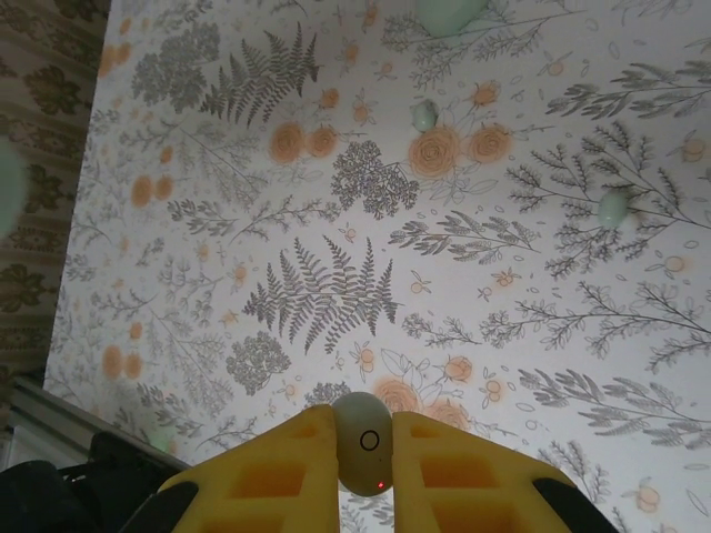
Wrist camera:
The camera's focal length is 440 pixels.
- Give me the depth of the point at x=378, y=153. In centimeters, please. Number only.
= 35.5
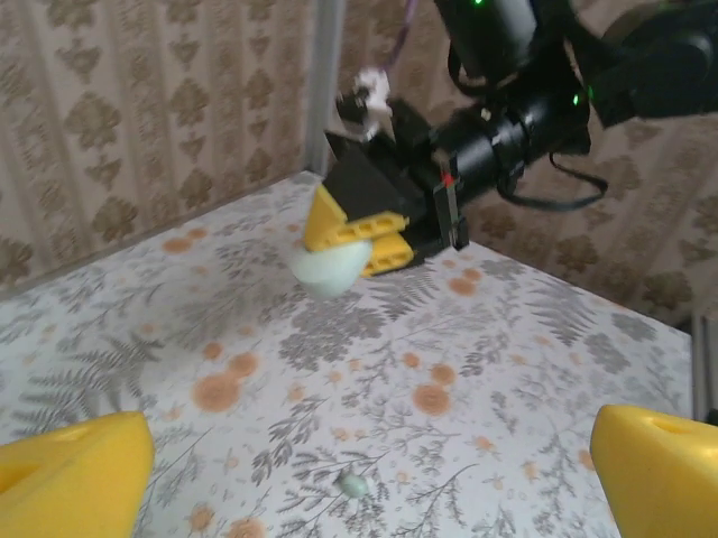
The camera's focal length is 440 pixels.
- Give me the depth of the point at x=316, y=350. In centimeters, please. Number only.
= 49.6
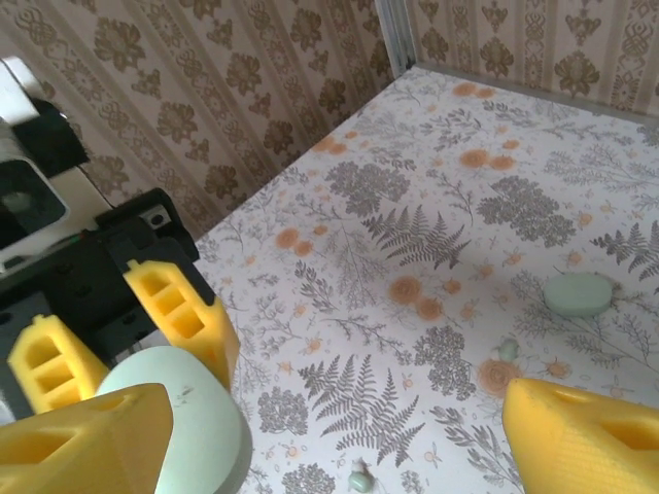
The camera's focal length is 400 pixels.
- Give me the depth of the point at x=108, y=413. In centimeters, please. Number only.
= 7.4
